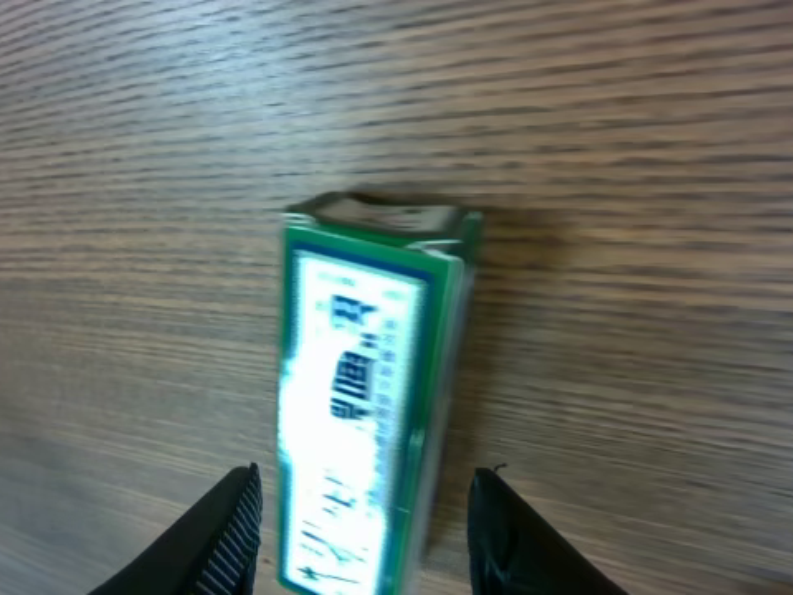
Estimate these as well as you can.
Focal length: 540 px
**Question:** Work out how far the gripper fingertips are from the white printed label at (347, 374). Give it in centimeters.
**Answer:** 2

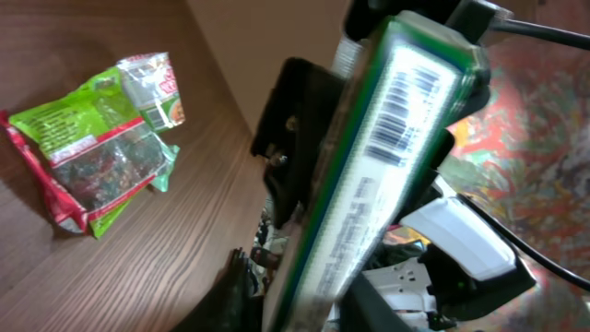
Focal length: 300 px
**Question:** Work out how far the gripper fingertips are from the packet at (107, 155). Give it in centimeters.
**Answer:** 35

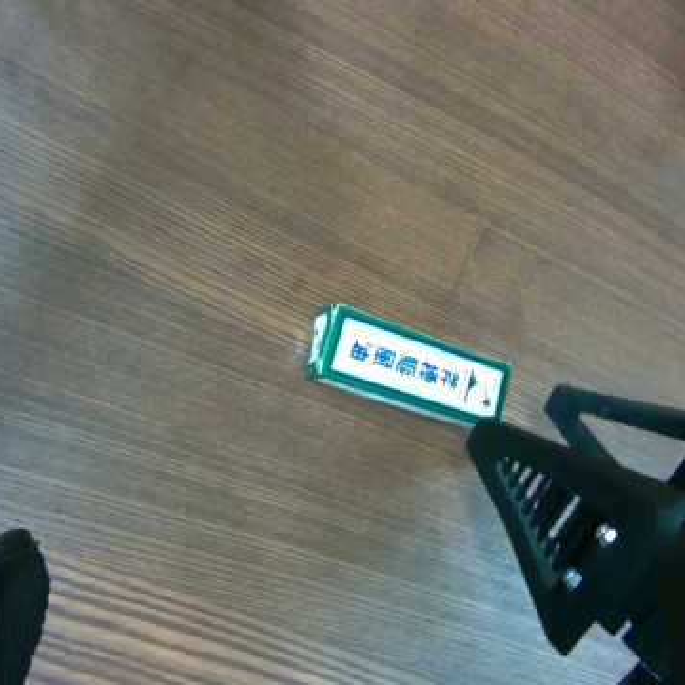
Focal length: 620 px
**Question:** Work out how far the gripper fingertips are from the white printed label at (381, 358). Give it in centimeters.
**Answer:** 18

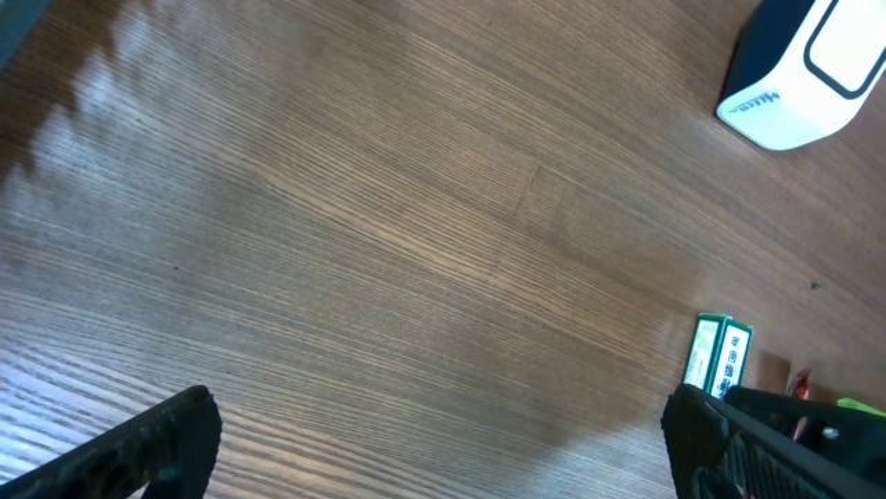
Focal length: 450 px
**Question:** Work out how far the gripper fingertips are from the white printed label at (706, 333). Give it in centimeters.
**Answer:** 35

